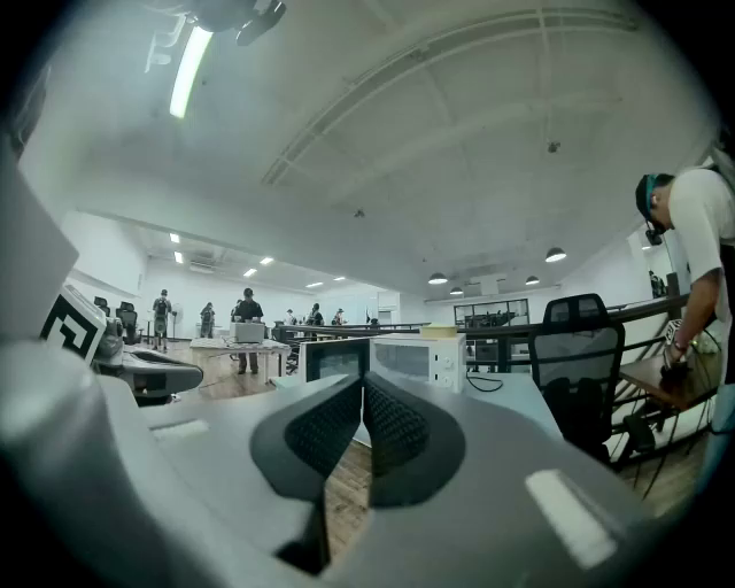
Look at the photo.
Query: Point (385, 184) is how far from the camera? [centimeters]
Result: 279.6cm
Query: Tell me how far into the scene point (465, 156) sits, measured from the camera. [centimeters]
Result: 205.6cm
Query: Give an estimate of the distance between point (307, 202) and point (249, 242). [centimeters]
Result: 137.0cm
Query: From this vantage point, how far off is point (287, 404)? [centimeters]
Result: 6.5cm
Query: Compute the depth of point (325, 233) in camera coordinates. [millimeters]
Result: 3411mm
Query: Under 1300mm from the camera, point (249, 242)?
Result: No
